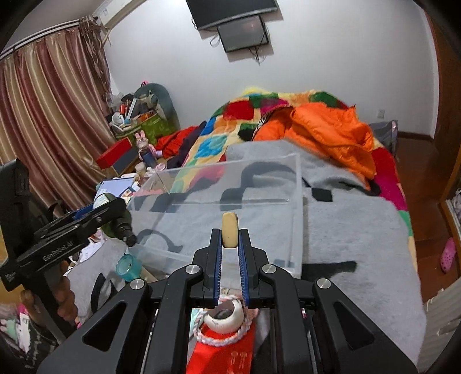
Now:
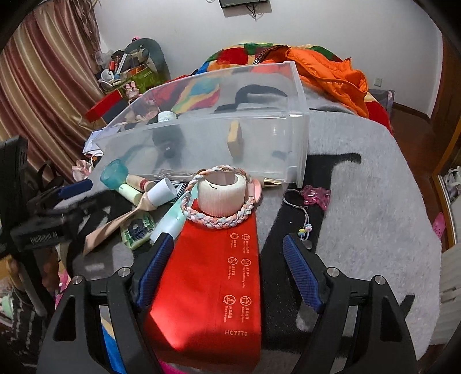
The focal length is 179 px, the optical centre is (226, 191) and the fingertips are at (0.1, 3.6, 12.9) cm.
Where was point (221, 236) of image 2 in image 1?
[224, 353]
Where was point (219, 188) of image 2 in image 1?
[219, 322]
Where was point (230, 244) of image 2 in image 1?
[230, 361]
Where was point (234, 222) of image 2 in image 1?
[235, 339]
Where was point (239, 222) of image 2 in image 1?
[240, 339]
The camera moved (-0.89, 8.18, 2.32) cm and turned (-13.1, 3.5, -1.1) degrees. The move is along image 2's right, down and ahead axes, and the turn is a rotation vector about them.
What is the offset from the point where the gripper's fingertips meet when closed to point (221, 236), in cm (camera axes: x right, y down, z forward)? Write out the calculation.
Match in image 1: (224, 353)
Lens distortion: too large to triangulate
Estimated depth ≈ 12.0 cm
Right of the camera ≈ -0.4 cm
Down from the camera ≈ 3.2 cm
From the fingertips = (right, down, depth) − fingertips = (-0.4, 3.2, 12.0) − (0.1, 3.6, 12.9) = (-0.5, -0.4, -0.9) cm
Would closing now pinch that exact spot? yes
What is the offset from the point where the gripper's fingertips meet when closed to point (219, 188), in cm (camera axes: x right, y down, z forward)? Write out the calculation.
Match in image 1: (219, 322)
Lens distortion: too large to triangulate
Estimated depth ≈ 12.8 cm
Right of the camera = (x − centre x) × depth ÷ focal length = (219 − 226) × 12.8 ÷ 179 = -0.5 cm
Down from the camera = (y − centre y) × depth ÷ focal length = (188 − 191) × 12.8 ÷ 179 = -0.2 cm
From the fingertips = (right, down, depth) − fingertips = (-0.5, -0.2, 12.8) − (0.1, 3.6, 12.9) = (-0.6, -3.8, -0.1) cm
Would closing now pinch that exact spot? no
